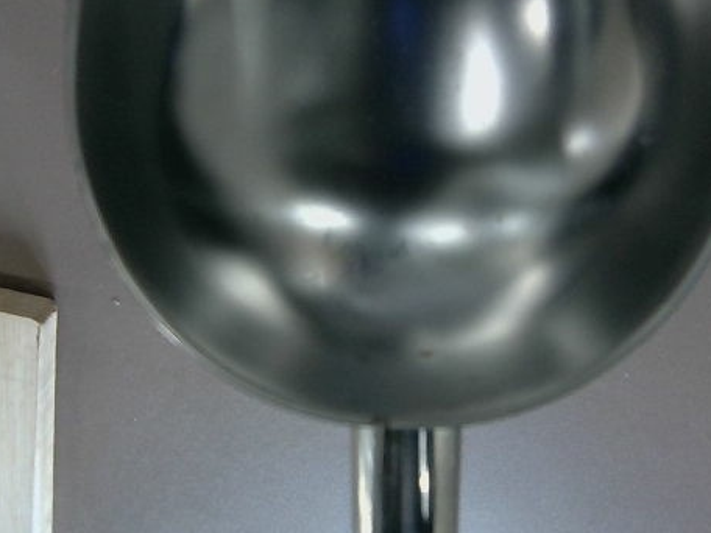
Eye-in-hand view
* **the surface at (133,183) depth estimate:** 5.3 in.
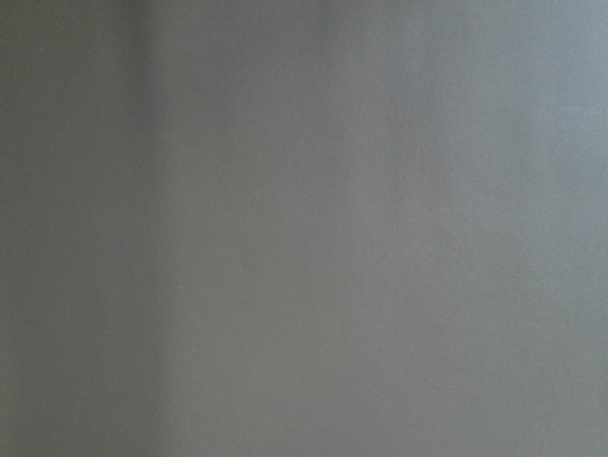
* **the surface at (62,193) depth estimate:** 11.4 in.
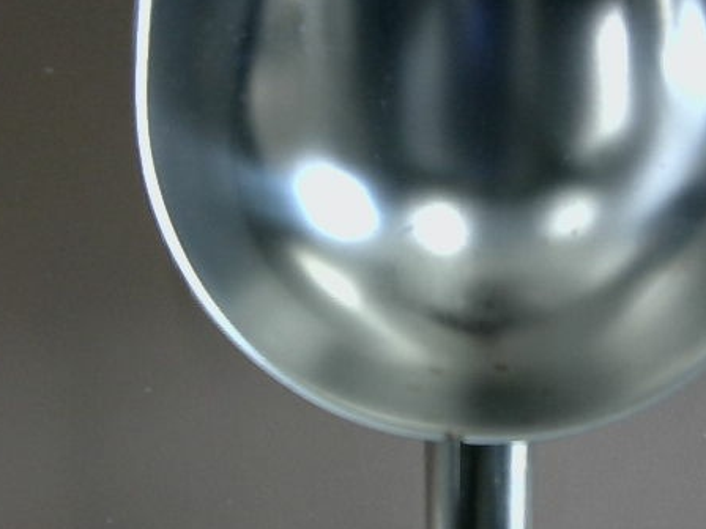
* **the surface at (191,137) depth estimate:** 5.3 in.
